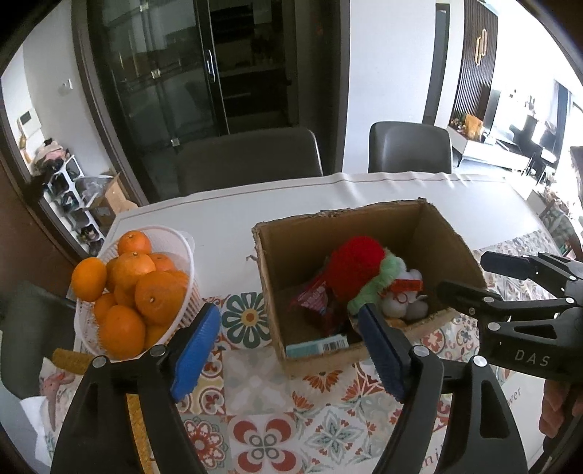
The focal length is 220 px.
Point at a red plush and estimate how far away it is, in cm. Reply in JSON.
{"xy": [355, 262], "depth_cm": 22.5}
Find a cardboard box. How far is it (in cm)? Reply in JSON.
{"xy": [292, 247], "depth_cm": 27.3}
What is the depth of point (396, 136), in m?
0.566
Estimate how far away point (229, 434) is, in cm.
21.8
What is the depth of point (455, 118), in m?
1.752
